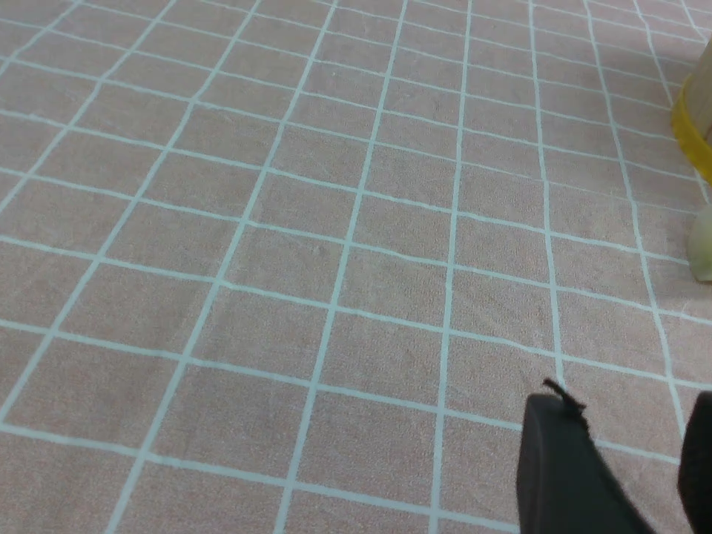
Which of the two, the spot at 202,192 or the spot at 150,76, is further from the camera?
the spot at 150,76
Which would the camera see as farther away: the spot at 394,217 or the spot at 217,87?
the spot at 217,87
For this image, determine the depth of the spot at 548,242.
328 mm
Length of the straight line joining the spot at 150,76 and the spot at 548,242?
229 mm
